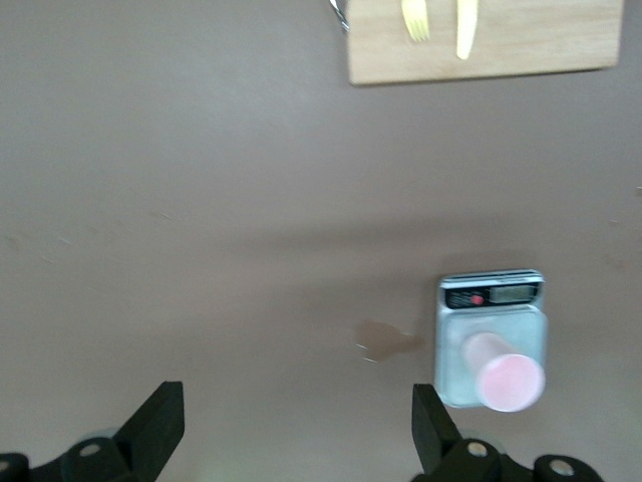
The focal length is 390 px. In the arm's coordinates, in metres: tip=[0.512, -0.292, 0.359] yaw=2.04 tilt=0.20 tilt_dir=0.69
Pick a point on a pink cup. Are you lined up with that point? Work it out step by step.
Pink cup: at (507, 379)
Going straight down, the gripper lands at: (303, 215)
Offset right in the picture: about 0.232 m
Offset up in the picture: about -0.176 m
Picture right, in the arm's axes = (cos(yaw), sin(yaw)) = (cos(2.04), sin(2.04)) = (-0.452, 0.892)
Picture up, in the arm's axes = (-sin(yaw), cos(yaw)) = (-0.892, -0.452)
Move = offset right * picture right + offset up * picture up = 0.232 * (-0.452, 0.892) + (-0.176) * (-0.892, -0.452) = (0.052, 0.286) m
Target = tip + move = (0.512, -0.292) + (0.052, 0.286) = (0.564, -0.006) m
Length of the move = sqrt(0.052^2 + 0.286^2) = 0.291 m
Lined up (within 0.02 m)? 0.291 >= 0.02, so no
